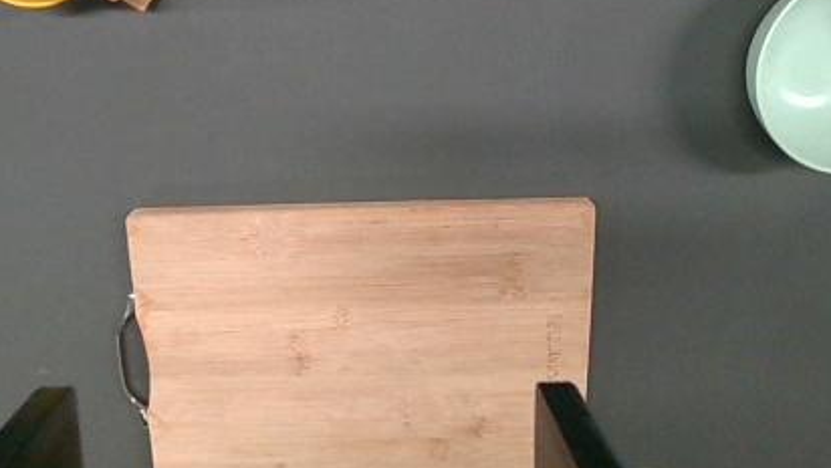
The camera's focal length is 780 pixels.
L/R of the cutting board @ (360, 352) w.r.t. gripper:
right
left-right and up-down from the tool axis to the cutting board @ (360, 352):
right: 10 millimeters, down: 130 millimeters
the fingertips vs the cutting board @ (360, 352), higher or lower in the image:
lower
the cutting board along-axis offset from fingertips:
402 millimeters
